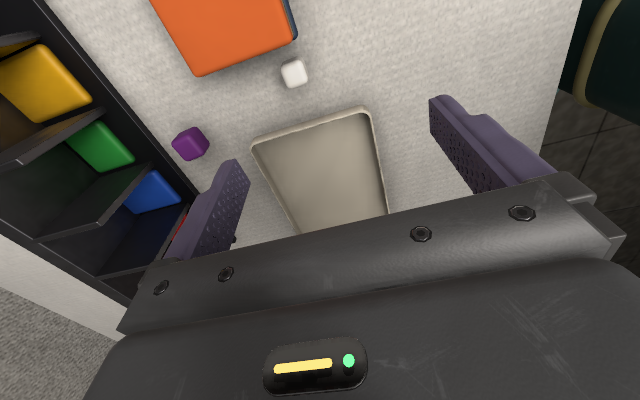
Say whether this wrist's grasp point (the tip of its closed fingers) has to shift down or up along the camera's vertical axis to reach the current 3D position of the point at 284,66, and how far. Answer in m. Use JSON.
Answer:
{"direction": "up", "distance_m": 0.107}

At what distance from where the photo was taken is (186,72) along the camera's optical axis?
0.293 meters

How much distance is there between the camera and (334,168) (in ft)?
1.236

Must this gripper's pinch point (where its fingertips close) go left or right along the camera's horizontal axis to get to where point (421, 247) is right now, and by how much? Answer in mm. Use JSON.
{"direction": "right", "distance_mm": 17}

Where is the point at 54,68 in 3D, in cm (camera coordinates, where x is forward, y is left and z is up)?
(26.8, 27.6, 13.7)

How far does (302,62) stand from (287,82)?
25 millimetres

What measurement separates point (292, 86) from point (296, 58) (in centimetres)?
2.7

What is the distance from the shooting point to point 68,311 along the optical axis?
66.8 cm

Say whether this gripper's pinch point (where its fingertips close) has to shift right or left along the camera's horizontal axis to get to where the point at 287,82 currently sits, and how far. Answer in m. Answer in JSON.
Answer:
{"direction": "left", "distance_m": 0.040}

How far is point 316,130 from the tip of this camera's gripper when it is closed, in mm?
197

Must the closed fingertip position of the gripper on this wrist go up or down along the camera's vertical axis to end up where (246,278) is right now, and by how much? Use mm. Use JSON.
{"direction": "down", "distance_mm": 52}

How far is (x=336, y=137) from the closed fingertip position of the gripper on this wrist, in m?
0.202

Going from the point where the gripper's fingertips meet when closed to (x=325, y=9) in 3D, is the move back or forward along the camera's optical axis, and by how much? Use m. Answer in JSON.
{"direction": "forward", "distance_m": 0.106}

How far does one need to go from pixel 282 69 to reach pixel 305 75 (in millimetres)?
25

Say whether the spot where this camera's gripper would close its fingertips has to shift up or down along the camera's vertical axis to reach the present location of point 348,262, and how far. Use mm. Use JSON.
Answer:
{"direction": "down", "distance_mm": 46}

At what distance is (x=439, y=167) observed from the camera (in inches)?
14.98

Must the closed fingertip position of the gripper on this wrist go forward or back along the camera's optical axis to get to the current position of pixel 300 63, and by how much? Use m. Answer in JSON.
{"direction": "forward", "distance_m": 0.117}

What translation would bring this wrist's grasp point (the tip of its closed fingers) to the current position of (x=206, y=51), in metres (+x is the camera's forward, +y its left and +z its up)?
(0.089, 0.110, 0.106)

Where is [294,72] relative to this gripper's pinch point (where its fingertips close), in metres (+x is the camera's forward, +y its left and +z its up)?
(0.120, 0.032, 0.102)

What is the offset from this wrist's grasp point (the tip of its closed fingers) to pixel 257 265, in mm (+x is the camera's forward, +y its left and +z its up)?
(-82, 22, -49)
